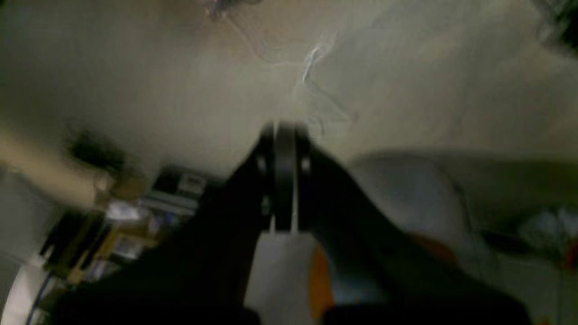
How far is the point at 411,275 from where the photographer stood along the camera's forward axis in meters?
0.05

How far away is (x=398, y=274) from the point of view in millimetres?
52

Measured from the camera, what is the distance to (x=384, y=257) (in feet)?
0.18

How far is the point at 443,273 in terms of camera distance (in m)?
0.05

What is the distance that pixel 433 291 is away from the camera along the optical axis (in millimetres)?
48
